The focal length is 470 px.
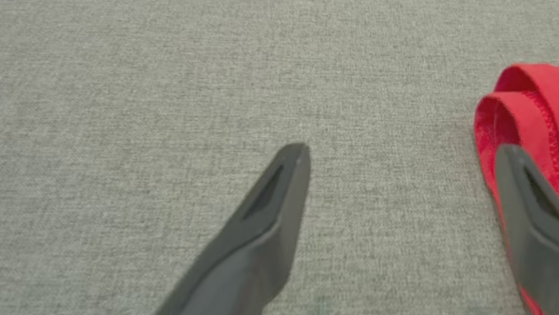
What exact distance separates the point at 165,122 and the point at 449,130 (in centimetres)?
11.3

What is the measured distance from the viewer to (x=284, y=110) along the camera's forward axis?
7.60 inches

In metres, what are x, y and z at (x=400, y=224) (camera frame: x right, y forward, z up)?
(0.042, 0.157, -0.023)

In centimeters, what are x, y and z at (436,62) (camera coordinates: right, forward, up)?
(7.3, 20.7, 4.5)

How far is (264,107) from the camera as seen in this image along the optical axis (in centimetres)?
19.5

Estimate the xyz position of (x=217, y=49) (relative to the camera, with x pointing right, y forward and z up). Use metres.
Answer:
(-0.027, 0.222, 0.050)

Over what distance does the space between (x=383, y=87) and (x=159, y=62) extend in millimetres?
99

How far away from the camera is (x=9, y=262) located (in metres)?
0.162

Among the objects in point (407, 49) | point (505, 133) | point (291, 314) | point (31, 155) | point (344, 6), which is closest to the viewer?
point (291, 314)

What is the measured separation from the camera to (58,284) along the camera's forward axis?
0.512 ft

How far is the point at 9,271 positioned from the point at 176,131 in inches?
2.68

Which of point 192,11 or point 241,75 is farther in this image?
point 192,11

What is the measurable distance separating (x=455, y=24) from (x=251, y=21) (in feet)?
0.343

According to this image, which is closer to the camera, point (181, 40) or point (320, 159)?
point (320, 159)

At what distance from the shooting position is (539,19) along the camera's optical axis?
0.742ft

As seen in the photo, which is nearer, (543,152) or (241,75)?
(543,152)

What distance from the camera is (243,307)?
7.5 centimetres

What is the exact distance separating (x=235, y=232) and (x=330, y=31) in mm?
164

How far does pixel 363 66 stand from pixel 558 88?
0.282 feet

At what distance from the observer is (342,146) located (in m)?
0.180

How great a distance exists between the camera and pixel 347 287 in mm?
145

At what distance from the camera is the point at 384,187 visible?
0.166 m

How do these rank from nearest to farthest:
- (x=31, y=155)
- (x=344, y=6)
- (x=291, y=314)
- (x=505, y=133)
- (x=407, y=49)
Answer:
1. (x=291, y=314)
2. (x=505, y=133)
3. (x=31, y=155)
4. (x=407, y=49)
5. (x=344, y=6)
